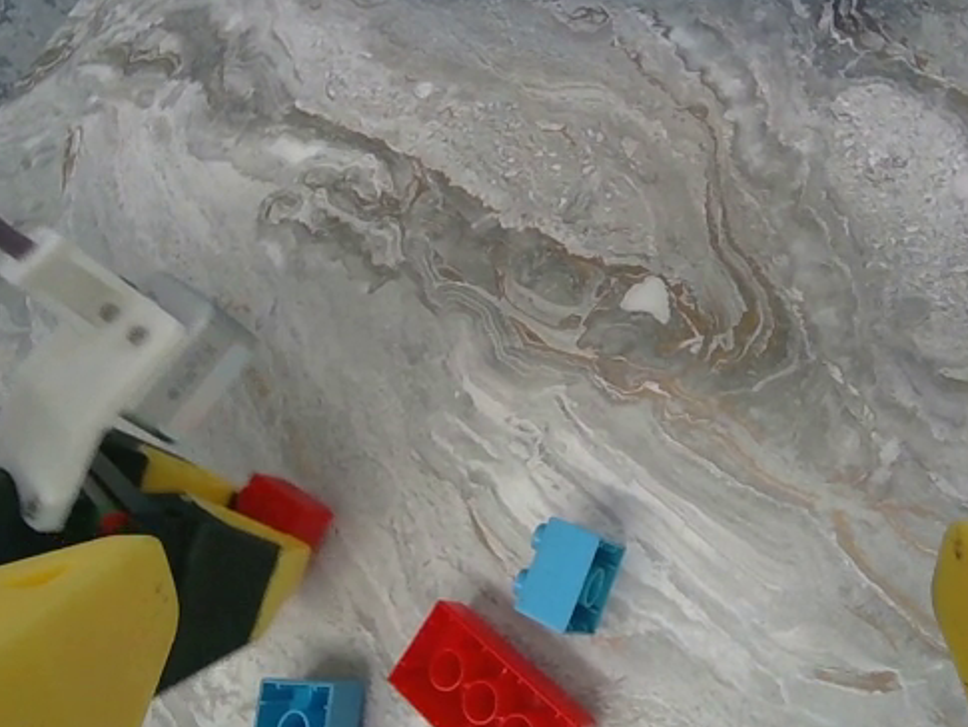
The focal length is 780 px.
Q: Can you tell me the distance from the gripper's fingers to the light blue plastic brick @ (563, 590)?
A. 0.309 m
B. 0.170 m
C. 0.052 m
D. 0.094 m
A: B.
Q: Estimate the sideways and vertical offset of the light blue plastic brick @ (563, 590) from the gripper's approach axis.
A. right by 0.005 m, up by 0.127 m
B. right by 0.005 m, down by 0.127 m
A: B.
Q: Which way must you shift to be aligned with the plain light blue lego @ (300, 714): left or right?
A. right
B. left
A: B.
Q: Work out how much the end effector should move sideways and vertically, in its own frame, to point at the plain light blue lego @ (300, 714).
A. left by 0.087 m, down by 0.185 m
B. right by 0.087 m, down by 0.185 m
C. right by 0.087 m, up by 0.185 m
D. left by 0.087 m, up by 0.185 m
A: A.
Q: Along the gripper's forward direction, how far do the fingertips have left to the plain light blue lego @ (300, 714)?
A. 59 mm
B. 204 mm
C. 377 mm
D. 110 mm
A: D.
